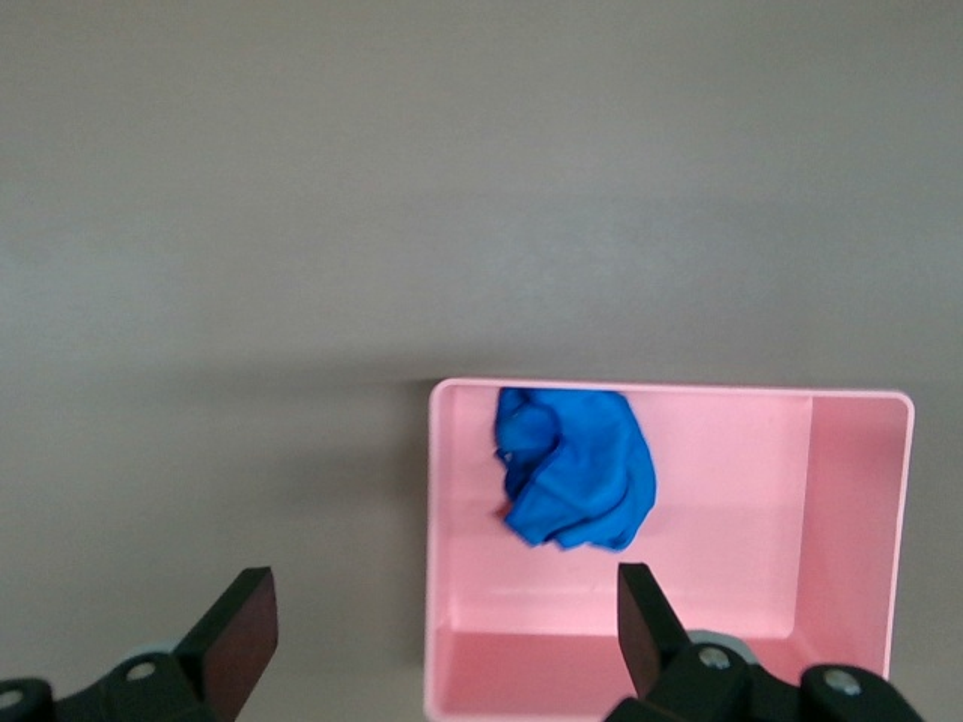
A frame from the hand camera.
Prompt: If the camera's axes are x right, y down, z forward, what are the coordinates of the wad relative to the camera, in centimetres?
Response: (6.9, 8.3, 44.5)

